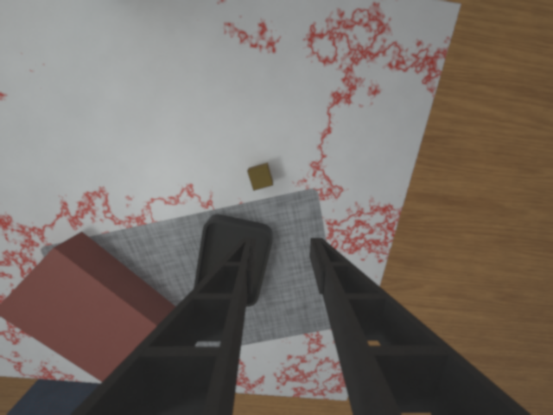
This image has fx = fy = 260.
The cube at 260,176 sits 388 millimetres from the camera.
The spot at pixel 520,187 sits 1157 millimetres from the camera.
The tray at 226,239 sits 452 millimetres from the camera.
The box at 85,306 sits 421 millimetres from the camera.
The spot at pixel 289,230 sits 451 millimetres from the camera.
The spot at pixel 309,99 sits 385 millimetres from the camera.
